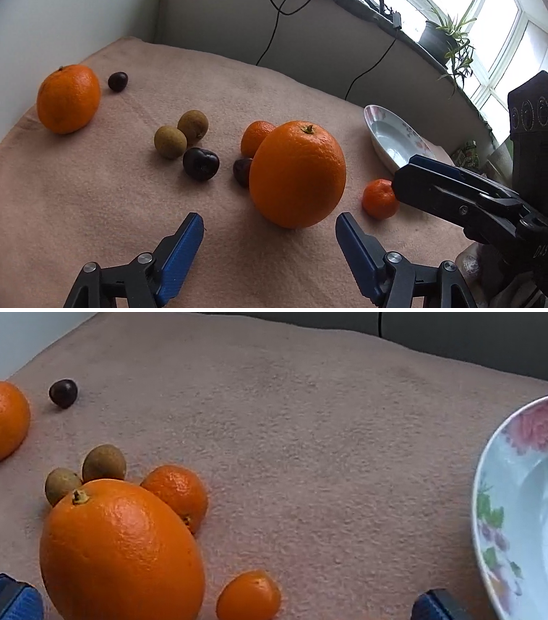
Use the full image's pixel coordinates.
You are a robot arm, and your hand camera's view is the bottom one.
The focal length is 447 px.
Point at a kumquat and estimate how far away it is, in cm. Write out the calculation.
Pixel: (248, 599)
Edge pixels: (216, 618), (279, 587)
Size in pixels = √((279 - 216)² + (618 - 587)²) = 70 px
Real size ≈ 2.9 cm
Distance = focal length · real size / size in pixels = 447 · 2.9 / 70 = 18.5 cm
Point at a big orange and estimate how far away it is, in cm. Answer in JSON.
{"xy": [122, 574], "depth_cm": 15.0}
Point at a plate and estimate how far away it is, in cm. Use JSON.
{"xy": [504, 513], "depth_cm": 16.5}
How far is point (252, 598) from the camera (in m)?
0.18
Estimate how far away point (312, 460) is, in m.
0.25
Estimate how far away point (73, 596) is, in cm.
15.3
